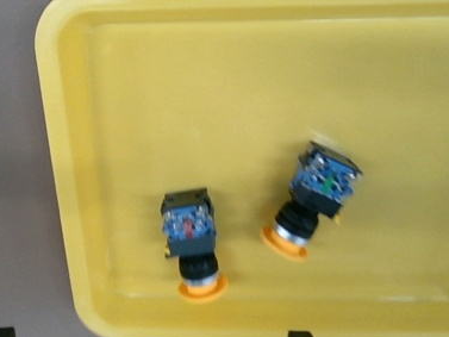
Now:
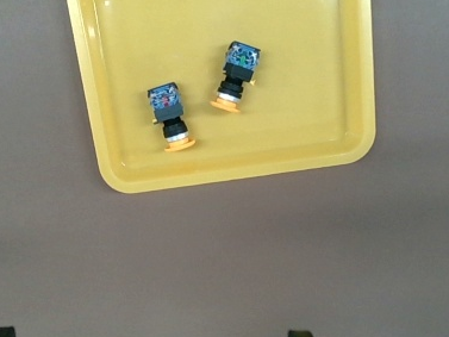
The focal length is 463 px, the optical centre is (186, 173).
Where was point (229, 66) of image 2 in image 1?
[301, 188]
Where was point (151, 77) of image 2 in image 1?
[170, 177]
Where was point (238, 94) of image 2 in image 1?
[308, 234]
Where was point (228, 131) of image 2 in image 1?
[280, 267]
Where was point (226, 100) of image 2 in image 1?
[287, 241]
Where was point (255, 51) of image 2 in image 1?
[351, 172]
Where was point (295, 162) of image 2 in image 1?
[379, 336]
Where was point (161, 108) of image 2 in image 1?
[180, 239]
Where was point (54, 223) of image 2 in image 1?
out of view
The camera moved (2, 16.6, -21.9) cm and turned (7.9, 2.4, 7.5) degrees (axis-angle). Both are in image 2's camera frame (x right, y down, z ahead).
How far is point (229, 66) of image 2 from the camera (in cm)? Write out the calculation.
Same point in image 1: (301, 188)
Lens distortion: small
With the camera's turn undone = (301, 188) rotated by (-7.9, -2.4, -7.5) degrees = (287, 238)
Disparity in y = 238 − 66 = 172 px
Pixels from centre = 238 − 173 = 65 px
Depth = (focal length × move down − pixels from centre × move ahead) / disparity = (463 × 16.6 − 65 × (-21.9)) / 172 = (7685.8 − (-1423.5)) / 172 = 9109.3 / 172 = 53.0 cm
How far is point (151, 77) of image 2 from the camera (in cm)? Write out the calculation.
Same point in image 1: (170, 177)
Lens distortion: small
With the camera's turn undone = (170, 177) rotated by (-7.9, -2.4, -7.5) degrees = (155, 245)
Disparity in y = 245 − 77 = 168 px
Pixels from centre = 245 − 173 = 72 px
Depth = (focal length × move down − pixels from centre × move ahead) / disparity = (463 × 16.6 − 72 × (-21.9)) / 168 = (7685.8 − (-1576.8)) / 168 = 9262.6 / 168 = 55.1 cm
